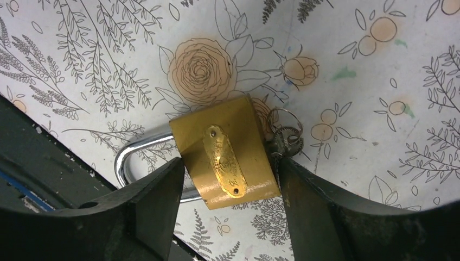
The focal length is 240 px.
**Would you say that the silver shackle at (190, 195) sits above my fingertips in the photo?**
no

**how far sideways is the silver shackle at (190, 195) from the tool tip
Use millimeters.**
left: 30 mm

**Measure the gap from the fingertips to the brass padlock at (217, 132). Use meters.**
0.03 m

